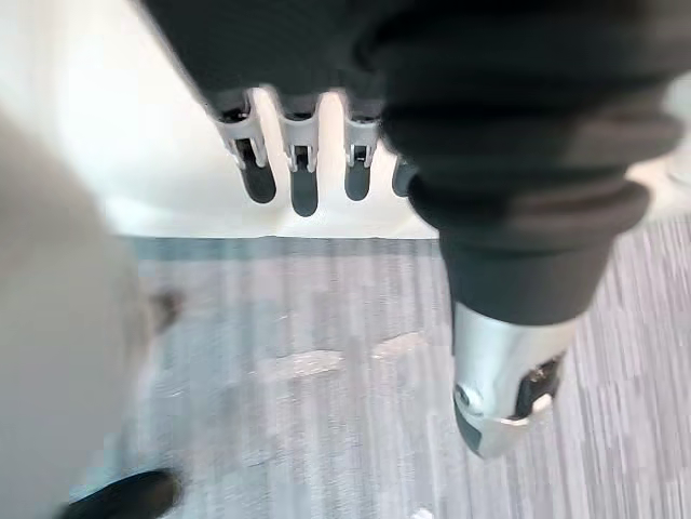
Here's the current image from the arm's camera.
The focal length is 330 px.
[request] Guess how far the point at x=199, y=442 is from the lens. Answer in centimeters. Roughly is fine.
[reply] 53 centimetres
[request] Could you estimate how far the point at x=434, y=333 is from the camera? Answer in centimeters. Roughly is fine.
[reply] 77 centimetres
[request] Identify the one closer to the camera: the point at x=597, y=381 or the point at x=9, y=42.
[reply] the point at x=9, y=42
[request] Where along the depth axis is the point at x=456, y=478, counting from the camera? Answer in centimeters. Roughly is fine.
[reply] 74 centimetres
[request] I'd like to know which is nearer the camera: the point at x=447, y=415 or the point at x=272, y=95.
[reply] the point at x=272, y=95
